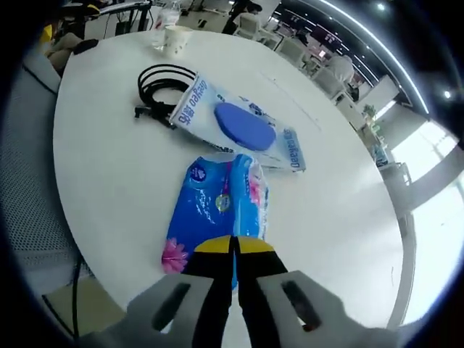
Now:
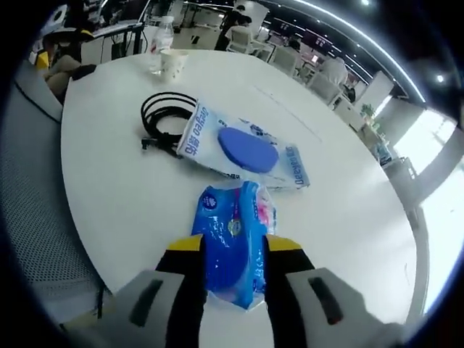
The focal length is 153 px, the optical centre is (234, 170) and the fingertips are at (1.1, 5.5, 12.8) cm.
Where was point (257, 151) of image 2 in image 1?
[254, 129]
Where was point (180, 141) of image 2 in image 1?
[175, 110]
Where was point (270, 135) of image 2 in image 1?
[269, 116]
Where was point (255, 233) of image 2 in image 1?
[245, 211]
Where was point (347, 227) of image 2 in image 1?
[339, 219]
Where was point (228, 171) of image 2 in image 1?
[221, 144]
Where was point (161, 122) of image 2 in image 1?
[157, 93]
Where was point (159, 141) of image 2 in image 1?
[152, 110]
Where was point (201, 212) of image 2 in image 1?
[188, 183]
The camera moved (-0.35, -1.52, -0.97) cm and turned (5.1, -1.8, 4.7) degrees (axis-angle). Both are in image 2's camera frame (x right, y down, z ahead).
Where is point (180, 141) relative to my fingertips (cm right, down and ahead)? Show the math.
In image 1: (175, 110)
Lens distortion: too large to triangulate
Estimated depth ≈ 18.5 cm
Right of the camera ≈ -6.8 cm
Down from the camera ≈ -3.8 cm
Offset = (right, down, depth) - fingertips = (-6.8, -3.8, 18.5) - (1.1, 5.5, 12.8) = (-7.9, -9.3, 5.7) cm
Would closing now pinch that exact spot? no
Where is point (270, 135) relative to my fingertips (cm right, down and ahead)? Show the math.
In image 1: (269, 116)
Lens distortion: small
Corrected for the turn = (269, 116) rotated by (-5.1, 1.8, -4.7) degrees = (269, 128)
Shift in y = 128 - 135 = -7 px, too small to triangulate
Estimated depth ≈ 28.9 cm
Right of the camera ≈ 7.1 cm
Down from the camera ≈ -6.8 cm
Offset = (right, down, depth) - fingertips = (7.1, -6.8, 28.9) - (1.1, 5.5, 12.8) = (6.0, -12.3, 16.1) cm
Would closing now pinch that exact spot? no
